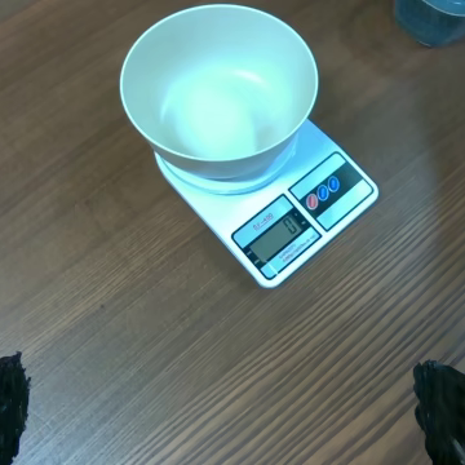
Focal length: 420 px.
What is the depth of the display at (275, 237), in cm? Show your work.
Real size ≈ 5.1 cm
Opposite edges: (255, 255), (296, 221)
Size in pixels = √((296 − 255)² + (255 − 221)²) = 53 px
Depth = focal length × real size ÷ size in pixels = 420 × 5.1 ÷ 53 = 40.4 cm
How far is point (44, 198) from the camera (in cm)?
43.0
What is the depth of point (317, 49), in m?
0.494
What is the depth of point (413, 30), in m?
0.479
